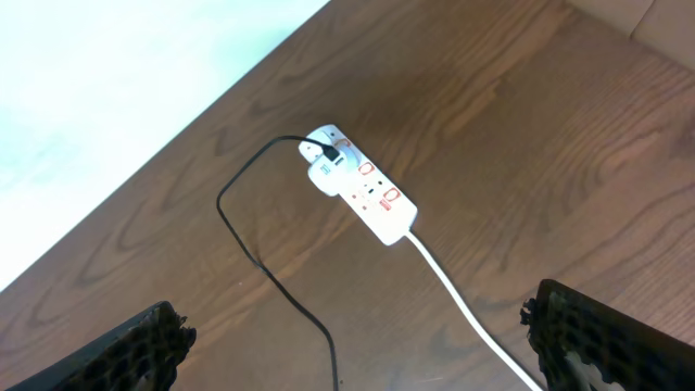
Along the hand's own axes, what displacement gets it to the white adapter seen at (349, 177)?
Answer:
Right by 4 mm, down by 112 mm, forward by 384 mm
